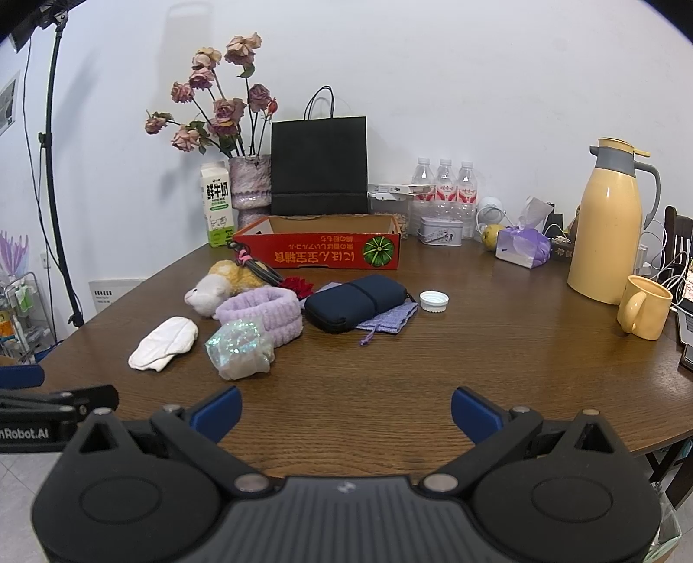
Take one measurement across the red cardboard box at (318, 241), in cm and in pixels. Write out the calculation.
Real size: about 31.7 cm
Edge pixels: (234, 240), (399, 242)
Size in the image = sqrt((399 - 234)^2 + (242 - 240)^2) = 165 px
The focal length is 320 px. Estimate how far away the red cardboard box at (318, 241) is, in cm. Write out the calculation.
Depth = focal length * real size / size in the image = 320 * 31.7 / 165 = 61.5 cm
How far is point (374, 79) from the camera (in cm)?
72.3
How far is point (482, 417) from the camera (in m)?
0.104
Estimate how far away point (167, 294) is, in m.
0.521
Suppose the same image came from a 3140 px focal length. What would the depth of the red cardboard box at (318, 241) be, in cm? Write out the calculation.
Depth = focal length * real size / size in the image = 3140 * 31.7 / 165 = 603.3 cm
